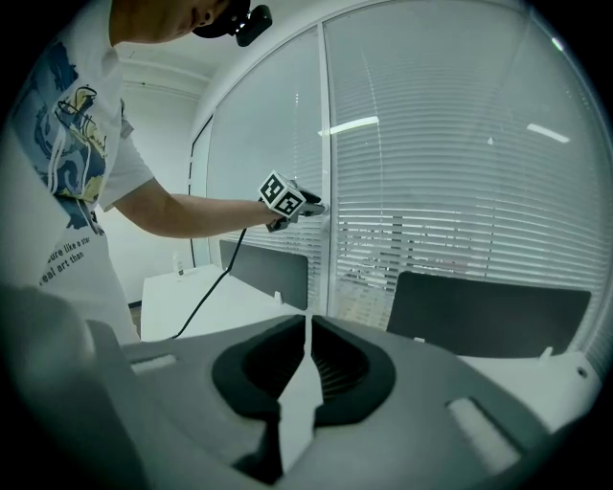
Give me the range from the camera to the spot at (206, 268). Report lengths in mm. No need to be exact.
1001 mm.

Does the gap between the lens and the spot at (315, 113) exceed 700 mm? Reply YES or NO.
NO.

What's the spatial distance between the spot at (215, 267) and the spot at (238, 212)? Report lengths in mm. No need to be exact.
968 mm.

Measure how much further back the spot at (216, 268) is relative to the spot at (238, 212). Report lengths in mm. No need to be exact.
711 mm.

